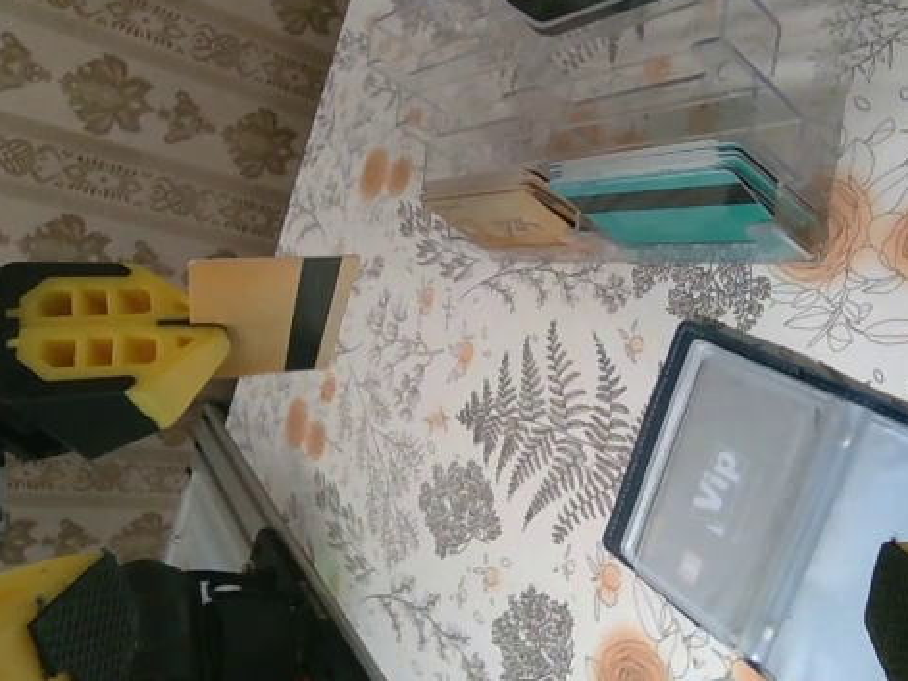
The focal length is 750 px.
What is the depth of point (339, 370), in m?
0.544
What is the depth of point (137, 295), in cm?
26.0
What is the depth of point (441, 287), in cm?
46.1
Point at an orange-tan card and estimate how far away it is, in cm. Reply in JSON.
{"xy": [272, 341], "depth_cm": 27.4}
